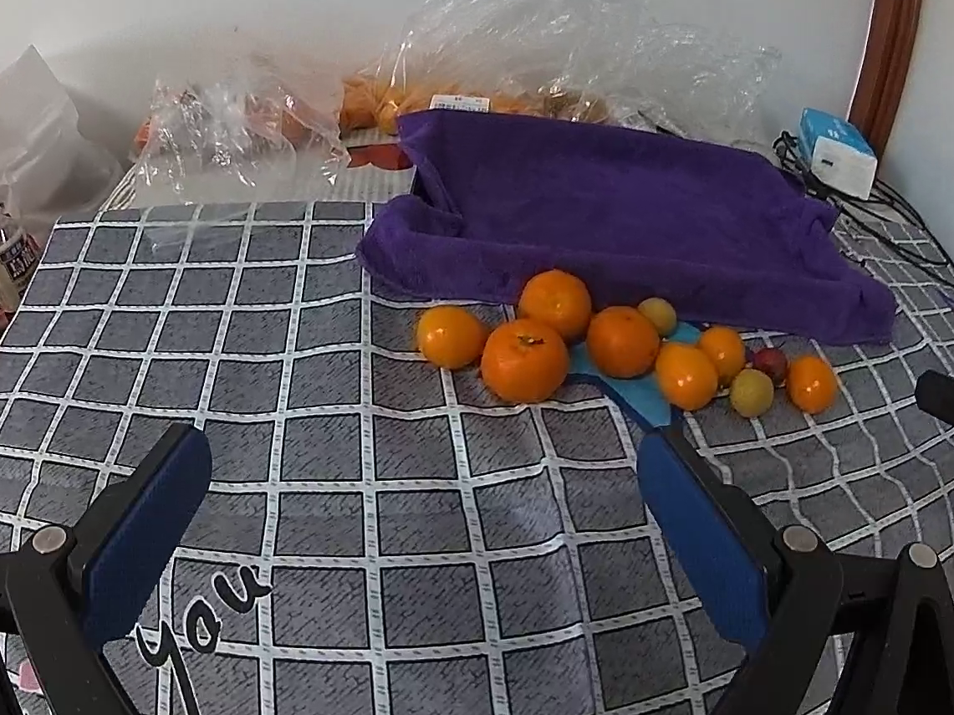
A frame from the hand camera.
Please check if the bigger mandarin at pixel (x=523, y=364)'s width goes beyond 9 cm.
(A) Yes
(B) No
Answer: B
Work out how far the purple towel at pixel (x=705, y=227) is from the camera's viewpoint.
(A) 319 cm
(B) 36 cm
(C) 75 cm
(D) 154 cm
Answer: B
the depth at the bigger mandarin at pixel (x=523, y=364)?
(A) 45 cm
(B) 12 cm
(C) 89 cm
(D) 23 cm
Answer: D
Please compute the straight-line distance between the purple towel at pixel (x=705, y=227) and the small bottle at pixel (x=7, y=254).
(A) 15 cm
(B) 60 cm
(C) 30 cm
(D) 120 cm
Answer: B
From this vantage point, how far off is the small bottle at pixel (x=7, y=254)?
(A) 359 cm
(B) 35 cm
(C) 166 cm
(D) 77 cm
Answer: B
